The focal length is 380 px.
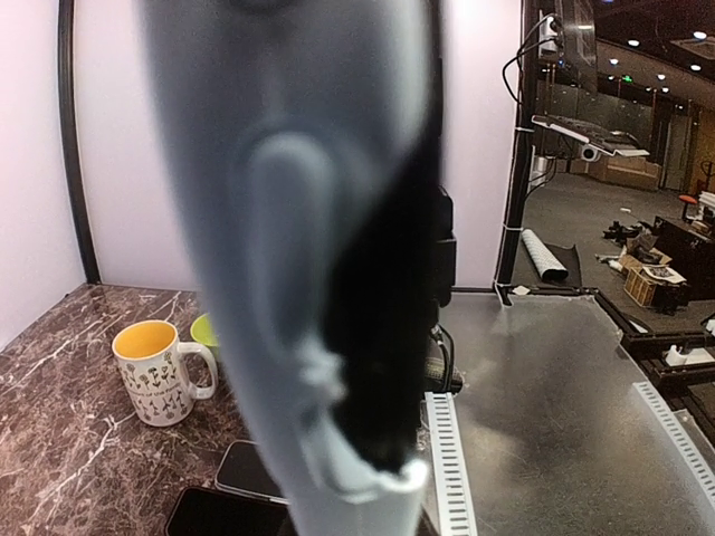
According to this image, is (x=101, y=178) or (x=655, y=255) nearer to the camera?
(x=101, y=178)

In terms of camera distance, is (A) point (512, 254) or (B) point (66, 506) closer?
(B) point (66, 506)

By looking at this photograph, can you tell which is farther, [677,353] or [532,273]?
[532,273]

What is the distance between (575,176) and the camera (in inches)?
225.29

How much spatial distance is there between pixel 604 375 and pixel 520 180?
15.88 inches

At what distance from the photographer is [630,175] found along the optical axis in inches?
201.39

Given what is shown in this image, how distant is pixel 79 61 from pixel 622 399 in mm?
1298

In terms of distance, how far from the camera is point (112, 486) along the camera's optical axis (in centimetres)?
33.9

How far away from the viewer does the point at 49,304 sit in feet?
2.361

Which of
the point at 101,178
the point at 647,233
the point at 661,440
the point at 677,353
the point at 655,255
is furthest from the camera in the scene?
the point at 647,233

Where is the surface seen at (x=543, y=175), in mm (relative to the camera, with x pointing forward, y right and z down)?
(681, 389, -186)

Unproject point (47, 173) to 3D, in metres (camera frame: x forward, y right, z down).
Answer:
(0.685, -0.701, -0.224)

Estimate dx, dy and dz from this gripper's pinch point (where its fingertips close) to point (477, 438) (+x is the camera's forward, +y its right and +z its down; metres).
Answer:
(0.345, 0.162, 0.161)

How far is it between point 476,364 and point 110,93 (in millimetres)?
943

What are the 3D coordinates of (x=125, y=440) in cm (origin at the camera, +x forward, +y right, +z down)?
(40.7, -28.9, 22.2)

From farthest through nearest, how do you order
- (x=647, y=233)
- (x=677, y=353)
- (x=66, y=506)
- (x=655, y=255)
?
(x=647, y=233), (x=655, y=255), (x=677, y=353), (x=66, y=506)

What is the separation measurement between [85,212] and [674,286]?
346.6cm

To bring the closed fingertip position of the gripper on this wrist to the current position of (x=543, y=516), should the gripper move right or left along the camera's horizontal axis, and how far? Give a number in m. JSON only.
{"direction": "right", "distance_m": 0.210}

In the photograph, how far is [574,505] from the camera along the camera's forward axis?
12.80 inches

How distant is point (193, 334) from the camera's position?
565 millimetres

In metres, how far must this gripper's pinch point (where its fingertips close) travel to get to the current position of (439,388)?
0.472

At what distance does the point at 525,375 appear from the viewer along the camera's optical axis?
54.6 cm

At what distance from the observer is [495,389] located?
20.64 inches

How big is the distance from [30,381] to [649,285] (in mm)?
3323

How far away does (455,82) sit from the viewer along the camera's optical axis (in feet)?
2.120

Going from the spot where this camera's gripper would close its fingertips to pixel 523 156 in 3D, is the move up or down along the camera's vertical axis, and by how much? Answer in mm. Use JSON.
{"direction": "up", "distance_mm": 274}

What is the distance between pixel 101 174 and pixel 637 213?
5.780 metres
